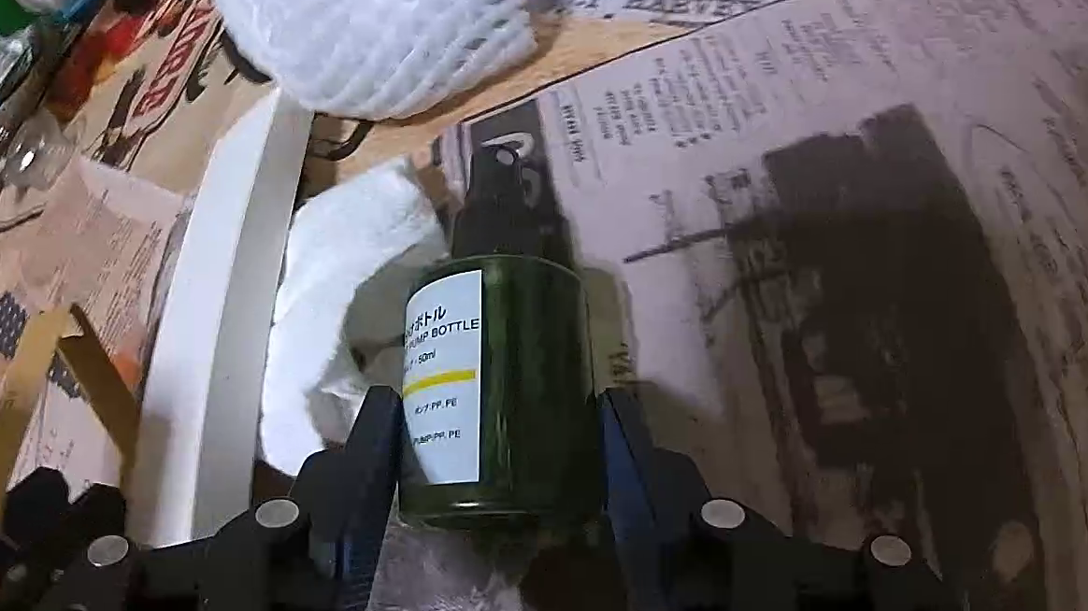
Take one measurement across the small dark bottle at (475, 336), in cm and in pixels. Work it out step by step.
Actual size ≈ 3.5 cm
Edge pixels: (406, 336), (584, 336)
Size in the image = 584 - 406 = 178 px
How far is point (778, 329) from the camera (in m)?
0.12
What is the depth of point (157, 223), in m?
0.25
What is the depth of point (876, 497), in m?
0.10
